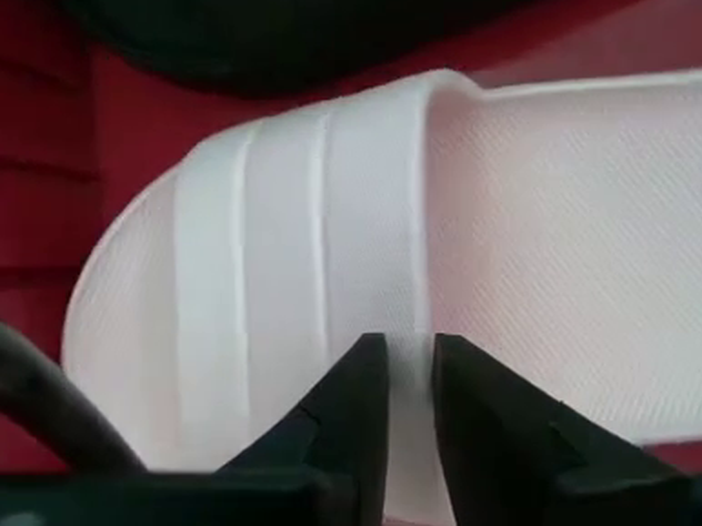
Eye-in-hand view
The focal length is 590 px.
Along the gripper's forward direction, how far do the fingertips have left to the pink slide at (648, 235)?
0.031 m
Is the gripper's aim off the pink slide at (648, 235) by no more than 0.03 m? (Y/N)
N
